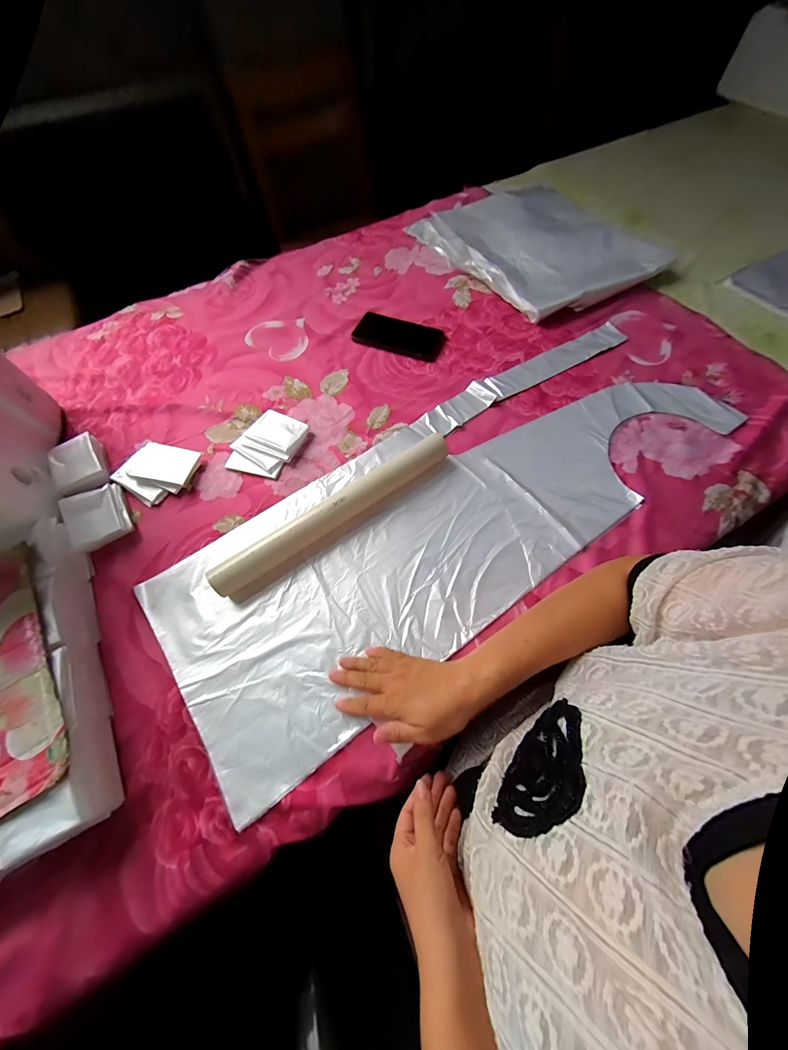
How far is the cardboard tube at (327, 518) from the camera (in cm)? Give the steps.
Edge pixels: (216, 592), (448, 448)
Physical size across the view ≈ 37.4 cm
Size in the image = √((448 - 216)² + (592 - 448)²) = 273 px
Focal length ≈ 340 px
Distance = focal length · physical size / size in the image = 340 · 37.4 / 273 = 46.6 cm
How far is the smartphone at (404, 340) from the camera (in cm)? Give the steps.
Edge pixels: (356, 326), (442, 348)
Physical size across the view ≈ 16.8 cm
Size in the image = √((442 - 356)² + (348 - 326)²) = 89 px
Distance = focal length · physical size / size in the image = 340 · 16.8 / 89 = 64.2 cm
